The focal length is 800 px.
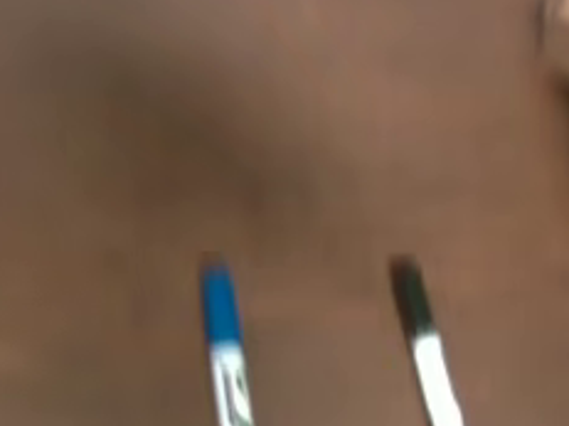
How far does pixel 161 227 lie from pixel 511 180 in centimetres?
18.9

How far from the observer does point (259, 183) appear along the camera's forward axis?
42.4 centimetres

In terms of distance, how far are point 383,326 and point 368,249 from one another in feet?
0.134

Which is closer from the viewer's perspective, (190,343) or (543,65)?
(190,343)

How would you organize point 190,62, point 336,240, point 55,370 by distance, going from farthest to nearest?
point 190,62
point 336,240
point 55,370

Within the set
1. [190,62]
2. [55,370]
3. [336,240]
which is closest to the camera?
[55,370]

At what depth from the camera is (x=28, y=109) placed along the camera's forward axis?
16.98 inches

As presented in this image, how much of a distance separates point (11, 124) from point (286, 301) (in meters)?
0.164

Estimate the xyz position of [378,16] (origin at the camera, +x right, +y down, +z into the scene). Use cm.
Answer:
(5.6, -11.6, 47.0)

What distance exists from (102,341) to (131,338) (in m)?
0.013

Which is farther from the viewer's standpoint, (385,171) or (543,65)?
(543,65)

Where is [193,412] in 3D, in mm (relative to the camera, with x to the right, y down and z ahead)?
(-40, 91, 376)

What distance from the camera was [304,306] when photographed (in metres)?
0.400

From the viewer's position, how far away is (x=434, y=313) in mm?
402

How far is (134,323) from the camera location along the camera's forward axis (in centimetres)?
39.1

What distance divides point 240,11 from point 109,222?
143mm

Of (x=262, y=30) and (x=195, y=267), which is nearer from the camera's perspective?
(x=195, y=267)

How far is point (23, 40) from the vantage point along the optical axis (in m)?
0.446

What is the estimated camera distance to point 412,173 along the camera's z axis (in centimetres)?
43.3

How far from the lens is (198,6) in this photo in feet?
1.520

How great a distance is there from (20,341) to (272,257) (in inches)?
4.72

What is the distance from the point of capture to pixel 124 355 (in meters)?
0.385

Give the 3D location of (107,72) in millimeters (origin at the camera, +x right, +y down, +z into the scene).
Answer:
(-90, -74, 443)
